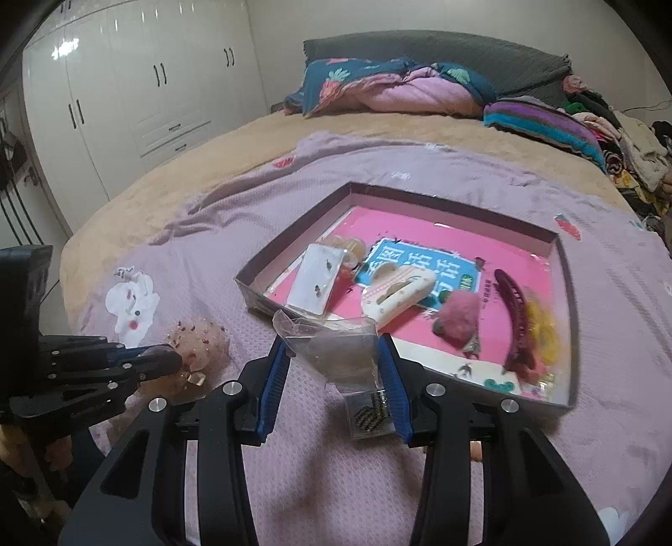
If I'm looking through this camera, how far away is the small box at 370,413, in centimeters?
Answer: Depth: 16.2 cm.
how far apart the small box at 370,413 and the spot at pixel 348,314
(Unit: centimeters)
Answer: 9.4 cm
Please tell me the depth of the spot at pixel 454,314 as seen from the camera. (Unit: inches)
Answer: Depth: 7.2 in.
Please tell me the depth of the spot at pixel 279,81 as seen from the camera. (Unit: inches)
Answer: 82.6 in or so.
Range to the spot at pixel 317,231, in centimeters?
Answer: Maybe 32.2 cm.
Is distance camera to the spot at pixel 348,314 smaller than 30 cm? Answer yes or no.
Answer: Yes.
